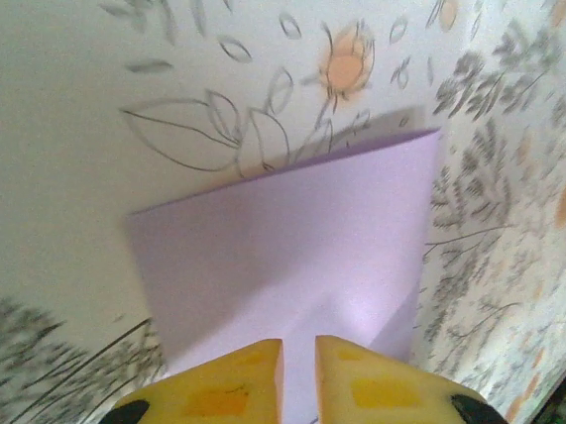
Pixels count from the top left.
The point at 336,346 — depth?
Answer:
8.3 cm.
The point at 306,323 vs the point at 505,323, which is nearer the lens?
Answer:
The point at 306,323.
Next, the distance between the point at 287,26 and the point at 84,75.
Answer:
4.5 cm.
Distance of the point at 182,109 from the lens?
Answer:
7.9 cm.
